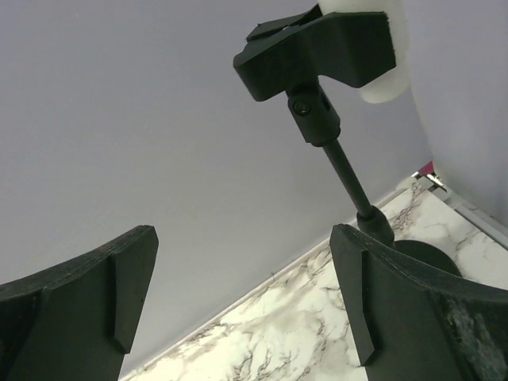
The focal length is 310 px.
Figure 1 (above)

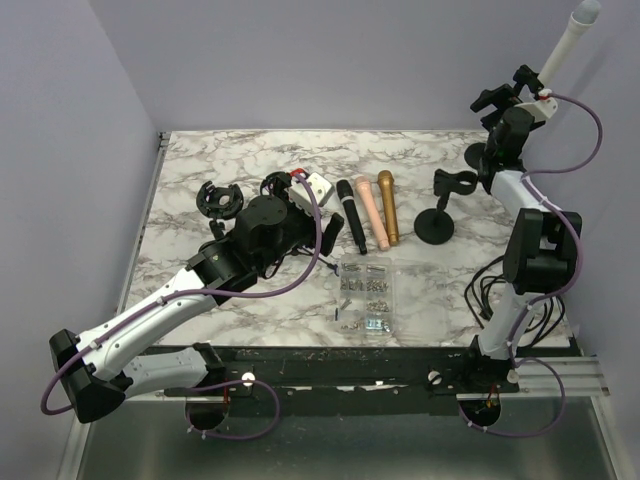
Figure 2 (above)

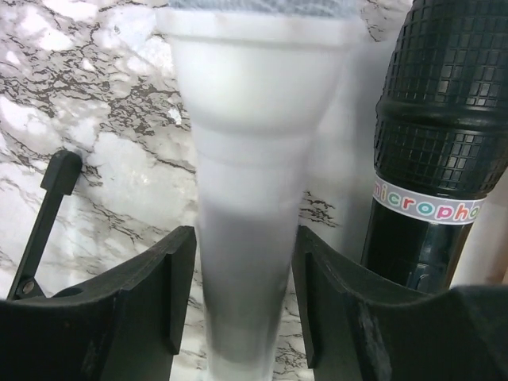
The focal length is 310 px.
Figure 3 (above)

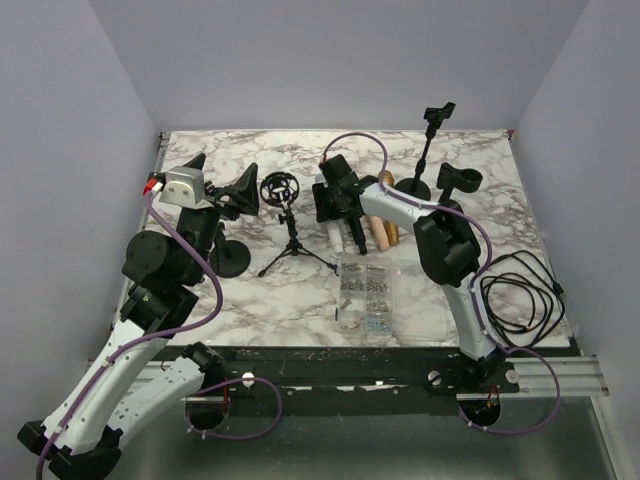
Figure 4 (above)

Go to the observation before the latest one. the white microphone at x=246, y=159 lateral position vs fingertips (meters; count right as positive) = 0.002
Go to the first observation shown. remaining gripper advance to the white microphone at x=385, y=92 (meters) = 0.053
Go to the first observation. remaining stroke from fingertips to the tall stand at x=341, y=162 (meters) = 0.072
